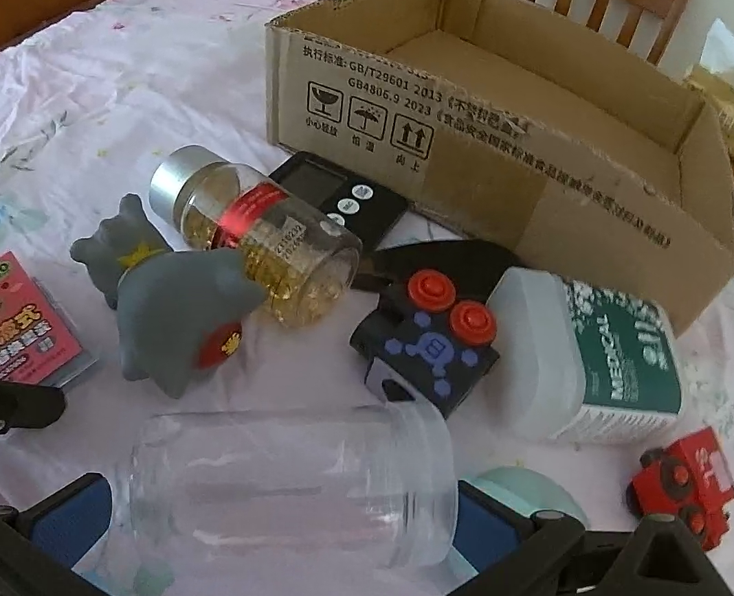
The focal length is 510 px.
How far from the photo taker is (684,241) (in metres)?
0.192

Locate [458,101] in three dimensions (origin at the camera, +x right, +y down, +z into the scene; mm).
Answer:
(42, -87, 213)

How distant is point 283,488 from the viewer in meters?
0.121

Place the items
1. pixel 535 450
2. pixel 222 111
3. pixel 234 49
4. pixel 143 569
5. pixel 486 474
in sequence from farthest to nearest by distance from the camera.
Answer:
1. pixel 234 49
2. pixel 222 111
3. pixel 535 450
4. pixel 486 474
5. pixel 143 569

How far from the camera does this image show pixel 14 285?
18.7 centimetres

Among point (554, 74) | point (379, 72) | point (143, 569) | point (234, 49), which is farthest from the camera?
point (554, 74)

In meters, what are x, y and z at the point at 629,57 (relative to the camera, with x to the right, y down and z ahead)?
(0.223, -0.201, 0.348)

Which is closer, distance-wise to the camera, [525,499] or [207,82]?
[525,499]

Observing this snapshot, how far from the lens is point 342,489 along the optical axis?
124mm

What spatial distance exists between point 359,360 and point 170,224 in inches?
4.02

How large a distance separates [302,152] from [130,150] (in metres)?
0.100

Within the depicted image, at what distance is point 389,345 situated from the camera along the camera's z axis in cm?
18.4

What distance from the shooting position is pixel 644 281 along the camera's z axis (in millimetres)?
216

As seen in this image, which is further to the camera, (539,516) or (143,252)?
(143,252)

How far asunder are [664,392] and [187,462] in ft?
0.584

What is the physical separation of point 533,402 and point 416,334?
0.050m

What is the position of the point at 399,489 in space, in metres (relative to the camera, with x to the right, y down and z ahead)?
(0.010, 0.050, 0.127)

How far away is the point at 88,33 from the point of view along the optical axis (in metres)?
0.364

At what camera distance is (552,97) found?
377mm

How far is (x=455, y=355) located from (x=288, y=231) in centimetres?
7.6

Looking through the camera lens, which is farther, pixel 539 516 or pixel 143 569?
pixel 143 569

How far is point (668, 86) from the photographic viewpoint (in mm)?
344

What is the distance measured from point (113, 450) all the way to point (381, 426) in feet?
0.333
